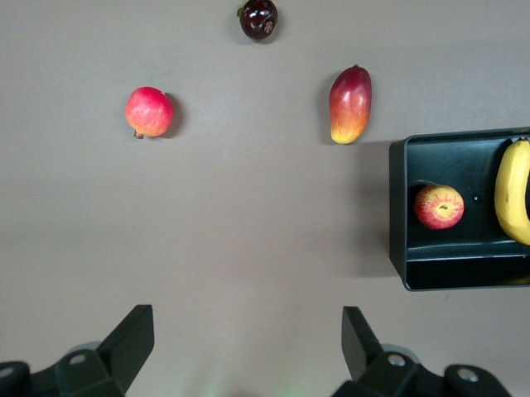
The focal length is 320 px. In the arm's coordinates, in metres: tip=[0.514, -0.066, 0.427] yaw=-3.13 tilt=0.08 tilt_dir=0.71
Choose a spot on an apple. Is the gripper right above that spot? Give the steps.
Apple: pixel (439, 204)
Spot straight below the gripper: (277, 202)
Error right in the image ≈ 0.261 m
Error up in the image ≈ 0.002 m
Image right, in the arm's axes = (cos(yaw), sin(yaw)) = (cos(-3.13), sin(-3.13)) = (-1.000, -0.012)
Image up, in the arm's axes = (-sin(yaw), cos(yaw)) = (0.012, -1.000)
Move = error right * image right + error up * image up = 0.261 * (-1.000, -0.012) + 0.002 * (0.012, -1.000) = (-0.261, -0.005) m
Goal = tip + move = (0.514, -0.066) + (-0.261, -0.005) = (0.253, -0.071) m
Length of the move = sqrt((-0.261)^2 + (-0.005)^2) = 0.261 m
Lined up (within 0.02 m)? 0.261 >= 0.02, so no
